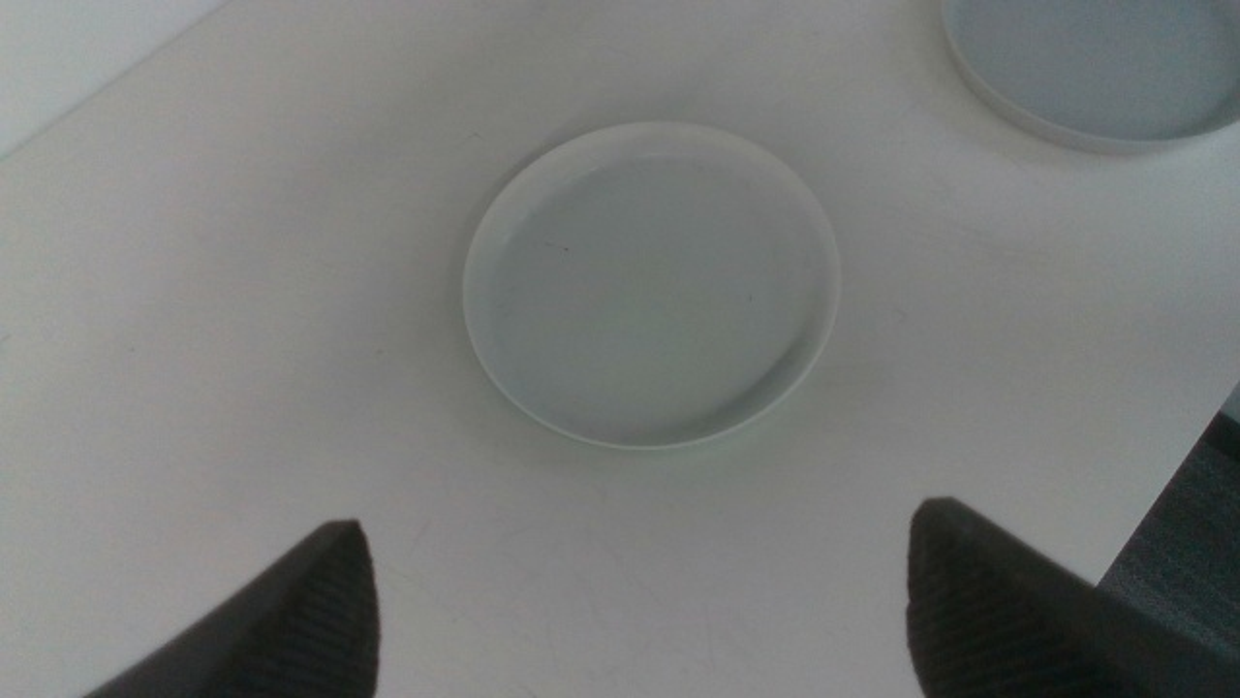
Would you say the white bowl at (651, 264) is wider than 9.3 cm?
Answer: yes
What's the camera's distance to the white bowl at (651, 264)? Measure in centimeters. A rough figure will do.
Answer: about 46 cm
